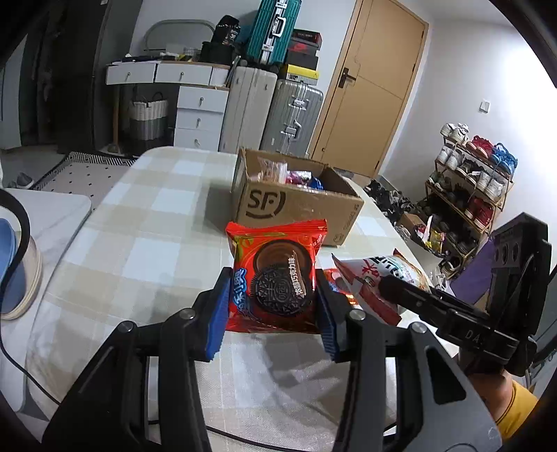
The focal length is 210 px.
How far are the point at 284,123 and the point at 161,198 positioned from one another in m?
1.594

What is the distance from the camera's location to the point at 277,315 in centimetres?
10.1

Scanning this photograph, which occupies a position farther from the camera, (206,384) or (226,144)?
(226,144)

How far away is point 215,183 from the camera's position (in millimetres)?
559

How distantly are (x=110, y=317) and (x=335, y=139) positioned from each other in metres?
2.891

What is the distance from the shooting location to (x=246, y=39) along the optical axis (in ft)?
4.667

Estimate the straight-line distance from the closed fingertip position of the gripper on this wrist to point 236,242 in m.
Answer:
0.030

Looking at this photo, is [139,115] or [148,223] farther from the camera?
[139,115]

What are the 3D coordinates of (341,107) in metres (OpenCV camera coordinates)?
(0.873, -1.423, 2.336)

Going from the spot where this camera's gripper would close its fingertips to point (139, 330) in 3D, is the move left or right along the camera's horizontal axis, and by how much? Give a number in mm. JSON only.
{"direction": "left", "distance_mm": 54}

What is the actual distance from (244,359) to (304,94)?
6.212 ft

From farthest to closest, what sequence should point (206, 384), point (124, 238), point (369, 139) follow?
1. point (369, 139)
2. point (124, 238)
3. point (206, 384)

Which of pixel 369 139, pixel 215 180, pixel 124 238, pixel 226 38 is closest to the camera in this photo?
pixel 124 238

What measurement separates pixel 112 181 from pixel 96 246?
163.5cm

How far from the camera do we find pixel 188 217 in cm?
42.4

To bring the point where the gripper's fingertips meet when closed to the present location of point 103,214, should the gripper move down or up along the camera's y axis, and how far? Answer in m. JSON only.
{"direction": "up", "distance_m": 0.049}

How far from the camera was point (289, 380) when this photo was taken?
0.232 m

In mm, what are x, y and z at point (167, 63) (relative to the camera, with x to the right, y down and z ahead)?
(-872, -1316, 1286)

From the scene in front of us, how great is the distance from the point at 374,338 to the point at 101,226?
17.70 inches

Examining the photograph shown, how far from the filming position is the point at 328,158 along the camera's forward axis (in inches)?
109.45

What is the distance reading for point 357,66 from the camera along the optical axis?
1973mm

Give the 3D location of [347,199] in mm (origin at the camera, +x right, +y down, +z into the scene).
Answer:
(143, -41, 388)

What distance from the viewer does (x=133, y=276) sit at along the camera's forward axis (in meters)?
0.276

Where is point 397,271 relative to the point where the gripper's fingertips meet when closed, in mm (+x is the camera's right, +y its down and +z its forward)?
(131, 18, 62)

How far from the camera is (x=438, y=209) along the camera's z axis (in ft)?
6.101

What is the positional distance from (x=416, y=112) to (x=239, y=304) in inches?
138.41

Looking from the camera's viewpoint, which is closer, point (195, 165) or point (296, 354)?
point (296, 354)
